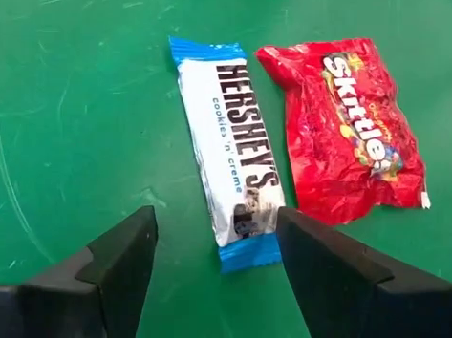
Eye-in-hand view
Prompt: After a 180-degree roll of the camera about its lens axis, is the red packet at pixel column 347, row 128 pictured to the right or left of the white-and-blue bar?
Response: left

Prompt: The gripper is over the white-and-blue bar and must go to the red packet at pixel column 347, row 128. Which way across the image should it move, left or right?
Response: right

